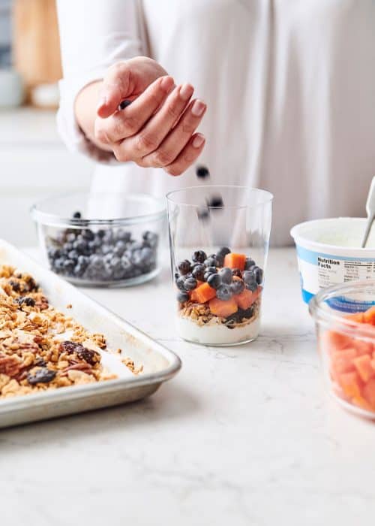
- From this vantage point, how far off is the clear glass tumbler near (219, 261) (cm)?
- About 83.8 cm.
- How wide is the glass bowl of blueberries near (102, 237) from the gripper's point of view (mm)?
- About 113 mm.
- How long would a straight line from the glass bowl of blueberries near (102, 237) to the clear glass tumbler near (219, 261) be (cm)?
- About 20.5 cm.
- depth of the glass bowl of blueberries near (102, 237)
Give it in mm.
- About 1015 mm.
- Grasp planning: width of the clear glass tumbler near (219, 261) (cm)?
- About 7.2 cm.
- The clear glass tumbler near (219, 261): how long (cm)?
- About 12.0 cm.
